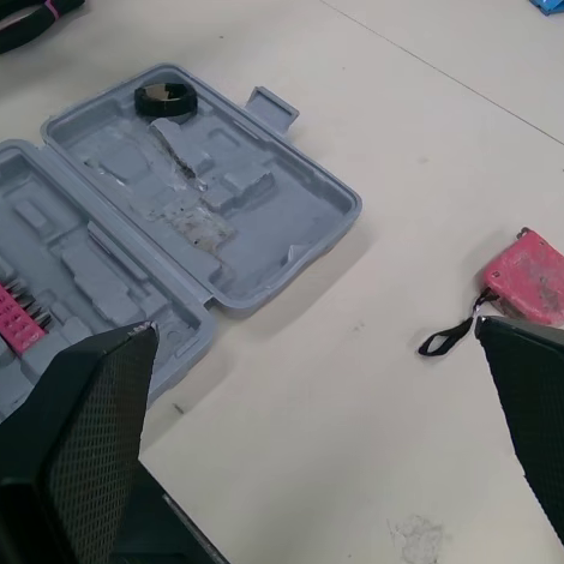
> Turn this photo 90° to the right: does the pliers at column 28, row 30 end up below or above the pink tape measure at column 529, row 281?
Above.
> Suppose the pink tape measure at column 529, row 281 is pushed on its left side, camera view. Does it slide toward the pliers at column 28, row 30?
No.
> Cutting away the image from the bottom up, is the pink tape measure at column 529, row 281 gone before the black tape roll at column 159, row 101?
Yes.
